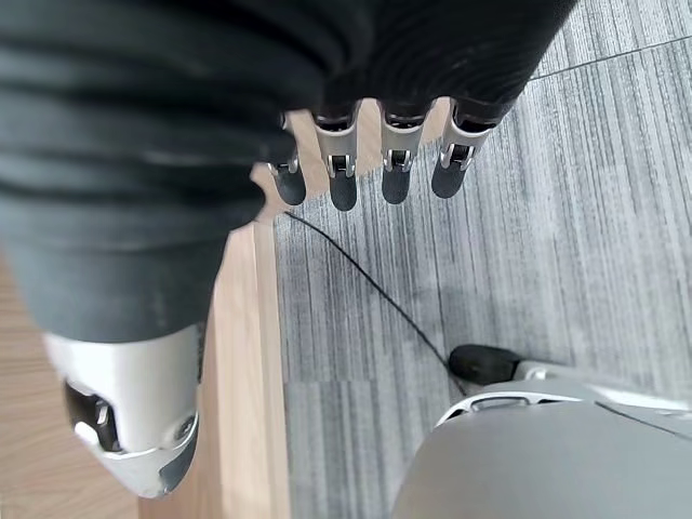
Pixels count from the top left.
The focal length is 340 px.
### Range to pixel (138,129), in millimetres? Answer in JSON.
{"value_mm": 44}

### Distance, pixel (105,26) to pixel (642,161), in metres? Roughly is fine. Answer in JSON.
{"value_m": 0.71}

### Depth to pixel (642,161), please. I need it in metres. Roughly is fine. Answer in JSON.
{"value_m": 0.52}

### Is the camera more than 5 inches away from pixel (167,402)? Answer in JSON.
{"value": false}

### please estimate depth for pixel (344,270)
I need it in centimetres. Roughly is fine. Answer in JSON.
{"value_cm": 68}

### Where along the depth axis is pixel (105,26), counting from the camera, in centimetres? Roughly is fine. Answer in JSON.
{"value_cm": 4}

